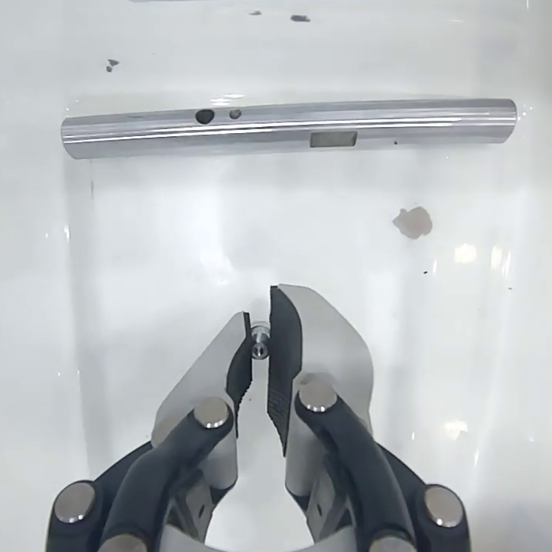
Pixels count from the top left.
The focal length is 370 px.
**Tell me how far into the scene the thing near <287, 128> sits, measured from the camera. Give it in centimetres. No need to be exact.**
13

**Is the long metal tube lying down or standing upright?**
The long metal tube is lying down on its side.

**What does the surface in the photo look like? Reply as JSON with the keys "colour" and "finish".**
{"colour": "white", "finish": "glossy"}

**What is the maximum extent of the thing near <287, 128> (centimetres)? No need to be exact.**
17

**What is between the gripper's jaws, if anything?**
A small, shiny metal part

